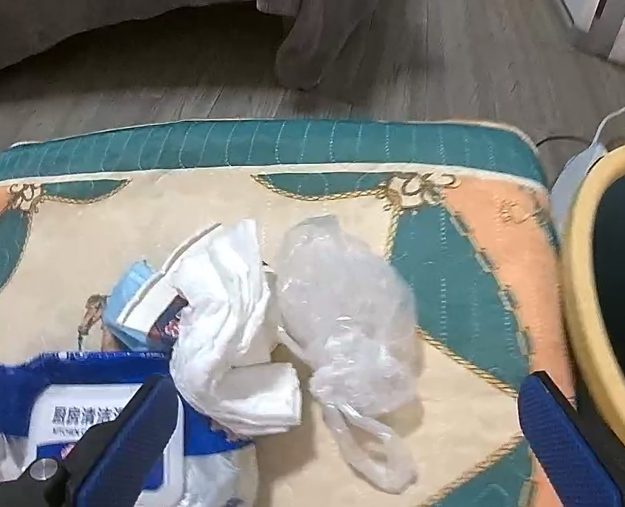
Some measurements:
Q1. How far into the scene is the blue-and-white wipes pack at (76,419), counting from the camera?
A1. 0.180 m

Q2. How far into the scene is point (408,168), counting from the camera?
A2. 0.280 m

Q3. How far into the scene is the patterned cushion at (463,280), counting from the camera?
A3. 0.242 m

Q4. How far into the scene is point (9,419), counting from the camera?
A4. 0.172 m

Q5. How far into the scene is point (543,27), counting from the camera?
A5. 0.784 m

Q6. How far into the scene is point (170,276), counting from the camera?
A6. 0.207 m

